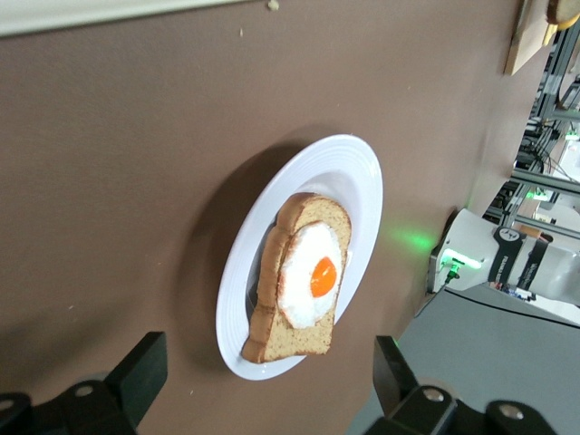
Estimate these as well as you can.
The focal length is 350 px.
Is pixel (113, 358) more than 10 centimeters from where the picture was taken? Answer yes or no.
yes
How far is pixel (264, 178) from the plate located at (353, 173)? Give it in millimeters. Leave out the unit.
86
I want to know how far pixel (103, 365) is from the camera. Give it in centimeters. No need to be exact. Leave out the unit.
21
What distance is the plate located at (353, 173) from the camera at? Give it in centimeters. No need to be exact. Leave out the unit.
31
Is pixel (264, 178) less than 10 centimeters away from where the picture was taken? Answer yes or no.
no
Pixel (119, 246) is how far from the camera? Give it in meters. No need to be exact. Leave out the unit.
0.19
